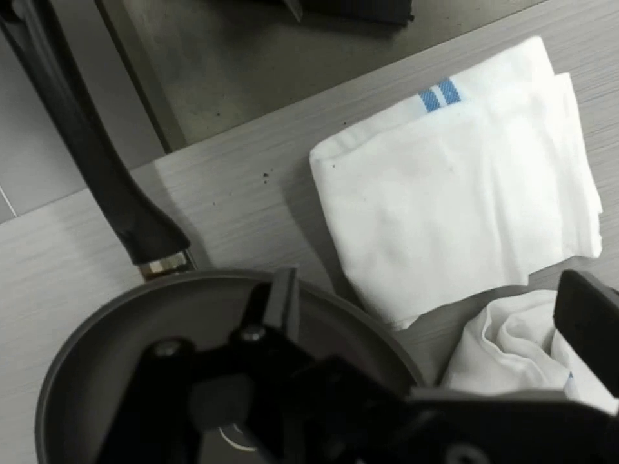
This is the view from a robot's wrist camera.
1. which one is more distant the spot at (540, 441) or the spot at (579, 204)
the spot at (579, 204)
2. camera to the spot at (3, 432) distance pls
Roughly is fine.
448 mm
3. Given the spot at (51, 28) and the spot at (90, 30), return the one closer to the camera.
the spot at (51, 28)
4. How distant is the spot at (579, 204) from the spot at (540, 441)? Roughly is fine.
304 mm
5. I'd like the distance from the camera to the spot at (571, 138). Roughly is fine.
325 mm
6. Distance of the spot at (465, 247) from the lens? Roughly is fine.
343 mm
